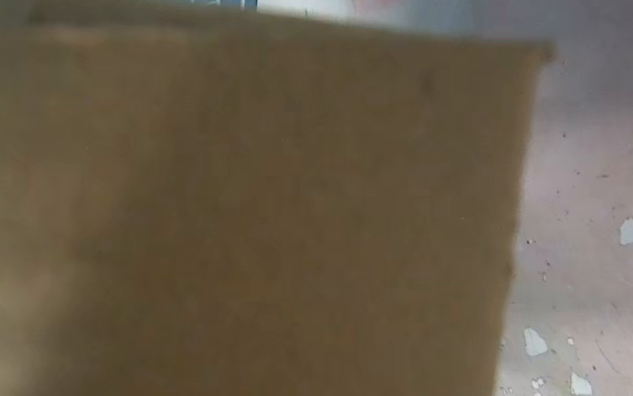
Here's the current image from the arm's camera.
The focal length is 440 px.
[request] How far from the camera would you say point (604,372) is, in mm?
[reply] Looks like 237mm.
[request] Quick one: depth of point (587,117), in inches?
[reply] Point (587,117) sits about 8.8in away.
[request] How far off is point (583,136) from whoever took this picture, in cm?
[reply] Close to 22.6cm.
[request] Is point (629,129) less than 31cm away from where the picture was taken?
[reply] yes
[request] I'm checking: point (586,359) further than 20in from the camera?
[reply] no
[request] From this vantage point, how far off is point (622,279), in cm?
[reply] 21.9cm.
